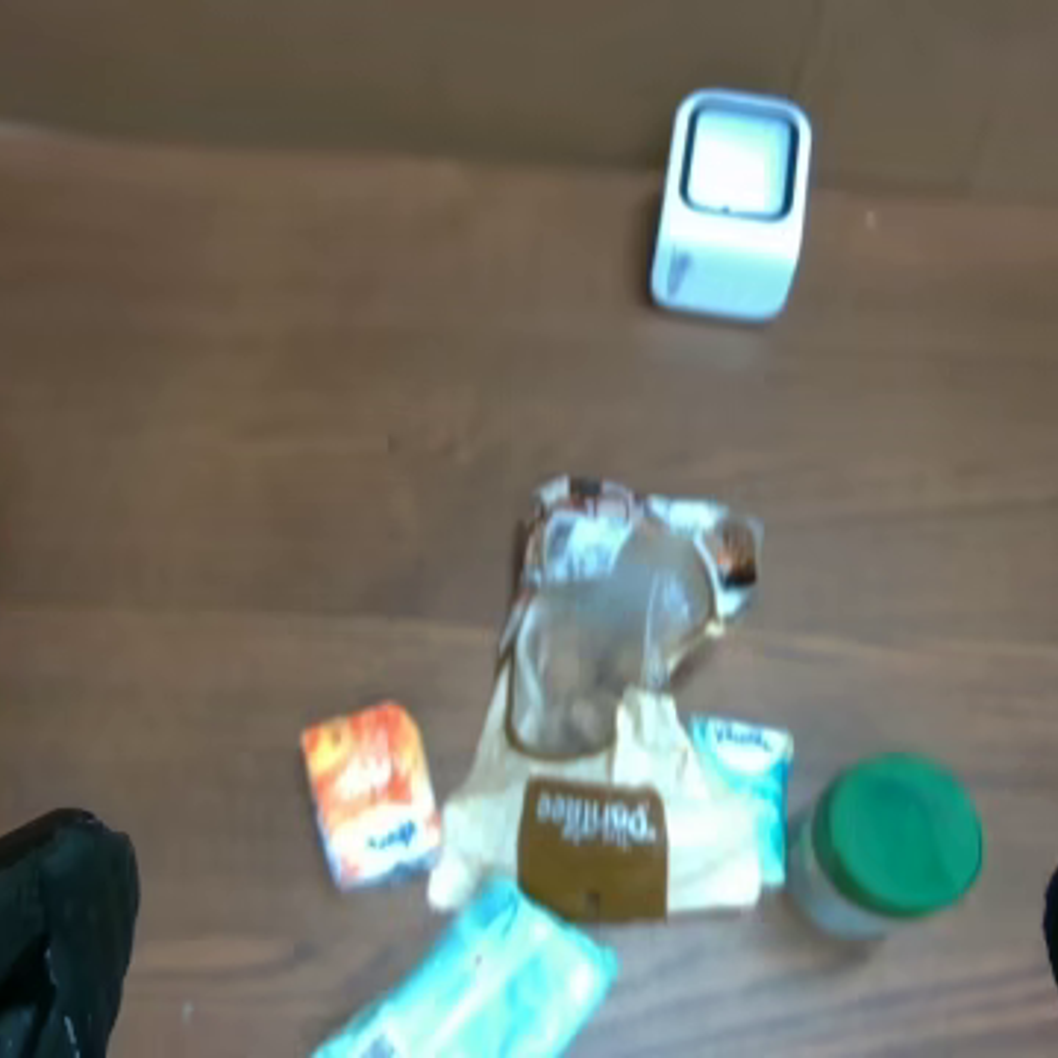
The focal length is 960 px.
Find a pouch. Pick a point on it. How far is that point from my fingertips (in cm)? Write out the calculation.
Where the fingertips would meet: at (570, 869), depth ≈ 9.5 cm
Pouch: at (598, 847), depth ≈ 42.4 cm
Ahead = object depth − fingertip depth = 42.4 − 9.5 = 32.9 cm
Right of the fingertips ≈ 0.9 cm
Down from the fingertips ≈ 10.7 cm
Total distance = √(ahead² + right² + down²) = √(32.9² + 0.9² + 10.7²) = 34.6 cm
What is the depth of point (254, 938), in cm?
43.4
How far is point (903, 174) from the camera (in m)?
0.72
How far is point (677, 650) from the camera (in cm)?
46.1
